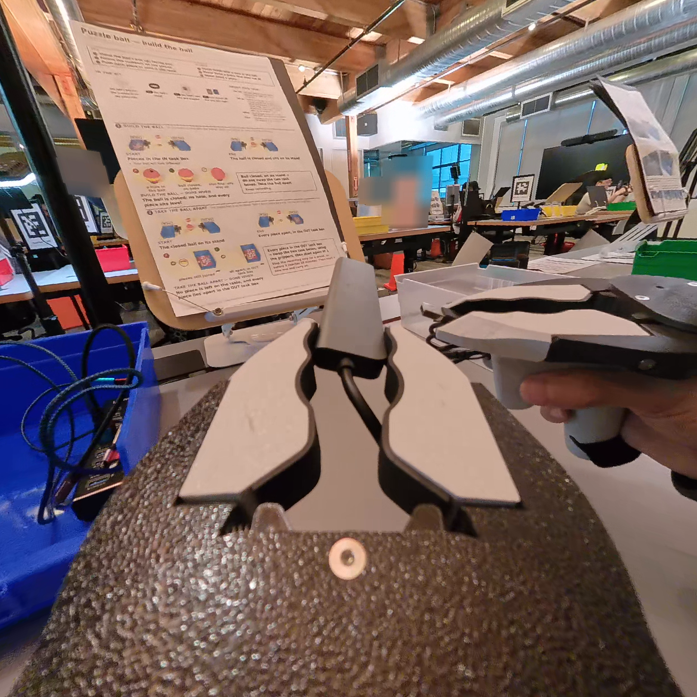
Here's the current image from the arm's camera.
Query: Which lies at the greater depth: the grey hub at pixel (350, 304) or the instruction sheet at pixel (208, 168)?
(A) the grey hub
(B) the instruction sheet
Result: (B) the instruction sheet
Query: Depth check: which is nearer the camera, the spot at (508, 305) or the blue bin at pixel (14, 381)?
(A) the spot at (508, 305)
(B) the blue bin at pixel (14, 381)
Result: (A) the spot at (508, 305)
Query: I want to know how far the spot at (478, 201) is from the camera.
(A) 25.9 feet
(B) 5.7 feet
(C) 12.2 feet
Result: (C) 12.2 feet
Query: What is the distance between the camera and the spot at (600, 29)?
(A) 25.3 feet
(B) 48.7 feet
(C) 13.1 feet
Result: (C) 13.1 feet
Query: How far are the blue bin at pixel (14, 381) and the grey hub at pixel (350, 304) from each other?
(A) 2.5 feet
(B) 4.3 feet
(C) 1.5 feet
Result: (C) 1.5 feet
